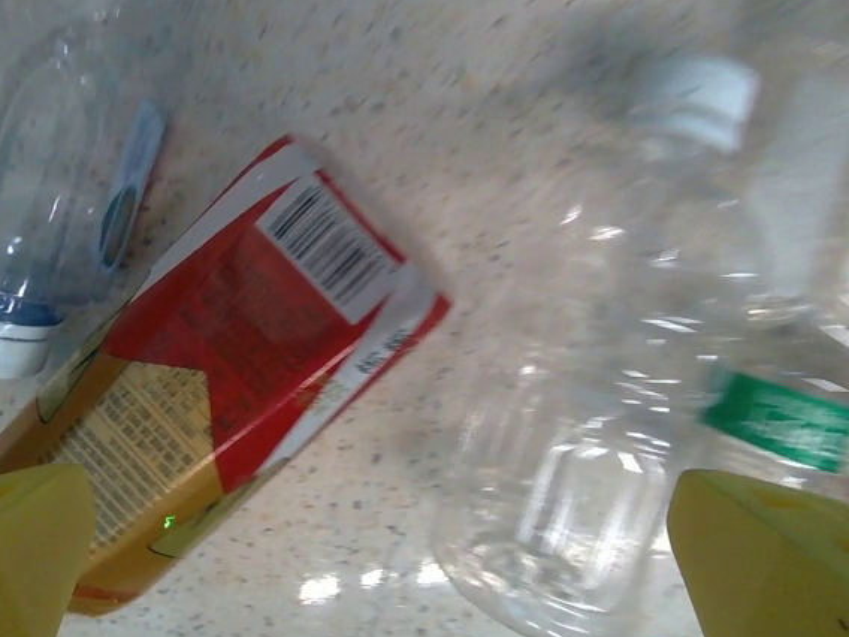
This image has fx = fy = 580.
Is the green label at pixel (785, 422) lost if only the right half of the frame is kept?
No.

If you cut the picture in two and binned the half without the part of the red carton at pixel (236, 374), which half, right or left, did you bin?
Right.

